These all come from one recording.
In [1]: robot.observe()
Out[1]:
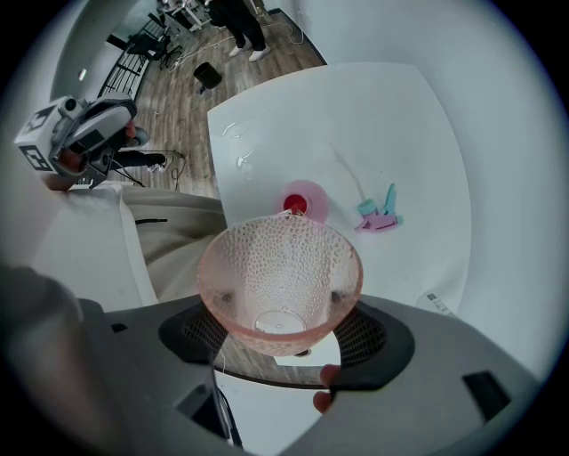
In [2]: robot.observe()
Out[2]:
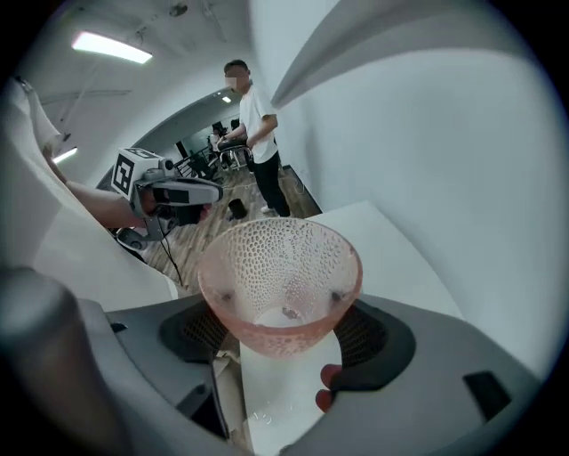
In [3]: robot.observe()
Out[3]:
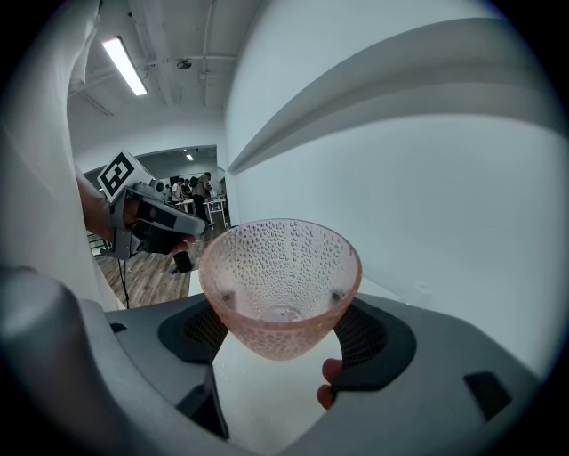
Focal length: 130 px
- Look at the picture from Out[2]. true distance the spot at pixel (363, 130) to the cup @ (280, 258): 0.700 meters
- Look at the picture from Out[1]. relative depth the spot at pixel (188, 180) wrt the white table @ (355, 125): 1.060 meters
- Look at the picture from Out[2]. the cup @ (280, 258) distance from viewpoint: 0.101 meters
